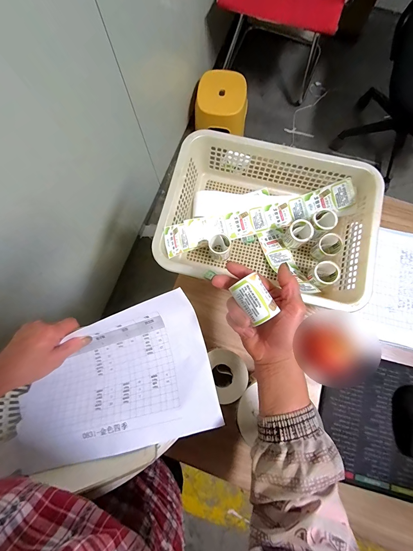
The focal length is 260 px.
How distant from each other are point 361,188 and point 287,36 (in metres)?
1.566

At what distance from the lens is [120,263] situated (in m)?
1.166

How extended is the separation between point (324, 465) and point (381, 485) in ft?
0.963

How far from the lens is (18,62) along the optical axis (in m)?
0.695

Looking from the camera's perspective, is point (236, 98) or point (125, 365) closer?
point (125, 365)

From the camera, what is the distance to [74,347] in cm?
38.9

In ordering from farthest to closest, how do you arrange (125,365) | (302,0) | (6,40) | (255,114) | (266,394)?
(255,114), (302,0), (6,40), (125,365), (266,394)

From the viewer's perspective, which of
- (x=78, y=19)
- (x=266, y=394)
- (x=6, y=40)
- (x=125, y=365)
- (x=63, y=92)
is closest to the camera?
(x=266, y=394)

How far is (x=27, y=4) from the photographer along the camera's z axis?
1.895ft

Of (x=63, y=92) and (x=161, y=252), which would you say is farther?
(x=63, y=92)

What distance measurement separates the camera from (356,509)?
1.427 feet

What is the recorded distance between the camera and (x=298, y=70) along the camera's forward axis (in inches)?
56.56

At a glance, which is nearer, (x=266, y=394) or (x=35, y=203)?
(x=266, y=394)

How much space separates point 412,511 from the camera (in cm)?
42.9

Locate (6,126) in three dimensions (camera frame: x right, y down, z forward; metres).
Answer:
(-0.655, -0.487, 0.862)

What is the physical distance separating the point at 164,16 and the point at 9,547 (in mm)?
1364

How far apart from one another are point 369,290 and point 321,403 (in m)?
0.211

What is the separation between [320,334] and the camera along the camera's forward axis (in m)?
0.436

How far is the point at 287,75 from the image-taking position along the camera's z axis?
144.3 centimetres

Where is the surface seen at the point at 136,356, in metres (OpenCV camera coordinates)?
(-0.107, 0.124, 0.402)

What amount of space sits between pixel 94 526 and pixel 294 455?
0.194 meters

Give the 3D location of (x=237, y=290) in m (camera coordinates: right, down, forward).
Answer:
(0.036, 0.017, 0.306)

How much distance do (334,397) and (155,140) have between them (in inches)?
58.17
